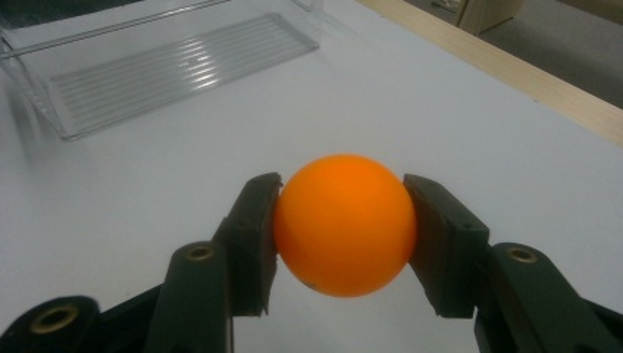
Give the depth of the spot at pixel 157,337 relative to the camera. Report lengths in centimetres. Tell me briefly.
It's roughly 4.6 centimetres from the lens.
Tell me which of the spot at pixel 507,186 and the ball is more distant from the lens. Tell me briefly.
The spot at pixel 507,186 sits farther back.
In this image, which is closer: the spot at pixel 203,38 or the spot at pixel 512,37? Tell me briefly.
That would be the spot at pixel 203,38.
